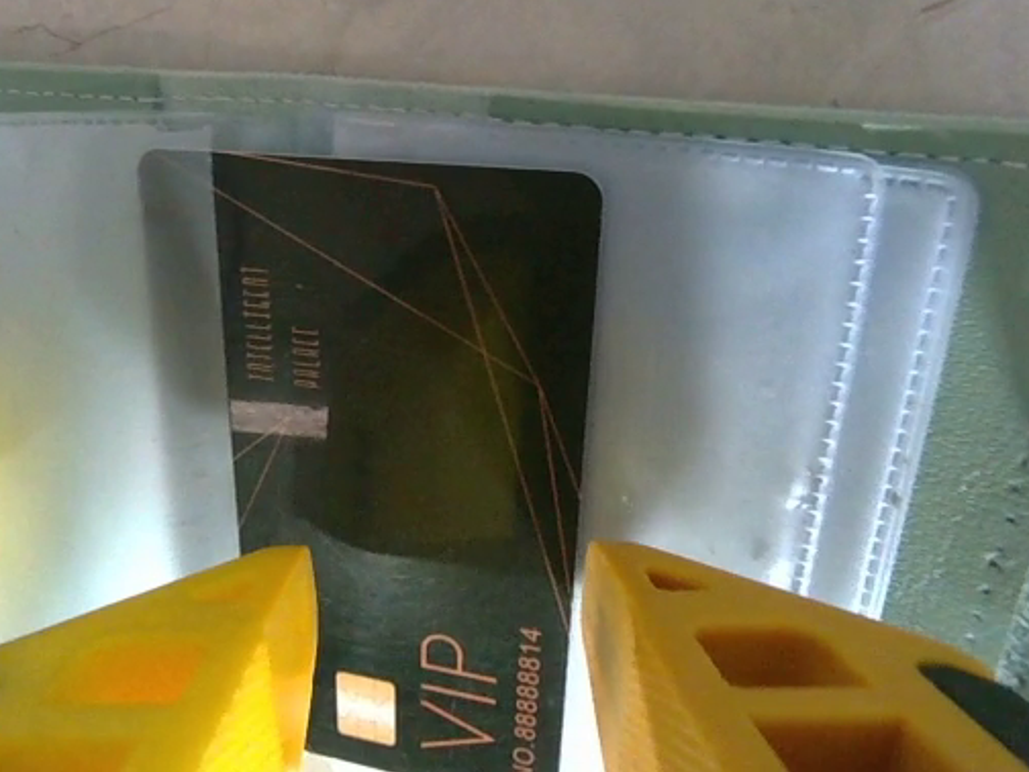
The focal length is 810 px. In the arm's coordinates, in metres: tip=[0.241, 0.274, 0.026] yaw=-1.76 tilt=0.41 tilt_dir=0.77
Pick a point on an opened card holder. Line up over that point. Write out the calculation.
Opened card holder: pixel (1015, 409)
Going straight down, the gripper lands at: (468, 553)
Offset right in the image ~ 0.056 m
Offset up in the image ~ 0.024 m
Image right, in the arm's axes = (cos(yaw), sin(yaw)) = (cos(-1.76), sin(-1.76)) = (-0.188, -0.982)
Image up, in the arm's axes = (-sin(yaw), cos(yaw)) = (0.982, -0.188)
Move = offset right * image right + offset up * image up = 0.056 * (-0.188, -0.982) + 0.024 * (0.982, -0.188) = (0.013, -0.060) m
Goal = tip + move = (0.241, 0.274) + (0.013, -0.060) = (0.254, 0.214) m
Distance to move = sqrt(0.013**2 + (-0.060)**2) = 0.061 m
Already lined up (within 0.02 m)? 0.061 >= 0.02, so no
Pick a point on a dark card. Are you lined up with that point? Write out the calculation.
Dark card: pixel (405, 387)
Going straight down, the gripper lands at: (468, 553)
Offset right in the image ~ -0.007 m
Offset up in the image ~ 0.022 m
Image right, in the arm's axes = (cos(yaw), sin(yaw)) = (cos(-1.76), sin(-1.76)) = (-0.188, -0.982)
Image up, in the arm's axes = (-sin(yaw), cos(yaw)) = (0.982, -0.188)
Move = offset right * image right + offset up * image up = -0.007 * (-0.188, -0.982) + 0.022 * (0.982, -0.188) = (0.023, 0.003) m
Goal = tip + move = (0.241, 0.274) + (0.023, 0.003) = (0.264, 0.277) m
Distance to move = sqrt(0.023**2 + 0.003**2) = 0.023 m
Lined up (within 0.02 m)? 0.023 >= 0.02, so no
